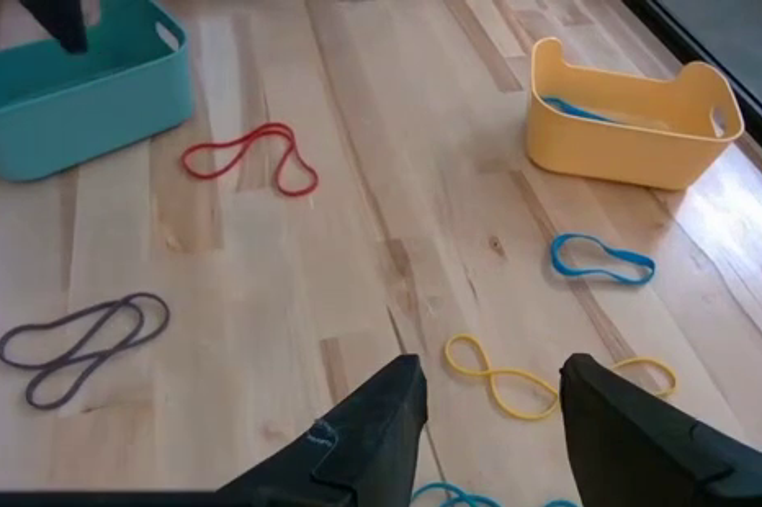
In this camera frame, the fingers aim at the teal basket at (40, 107) once they move up.
Only counting the approach direction, the yellow basket at (654, 152) is forward of the fingertip plane by 0.292 m.
In the wrist camera frame, the gripper points at the yellow basket at (654, 152) by going up.
The side-to-side move that centers the gripper on the teal basket at (40, 107) is 0.255 m left.
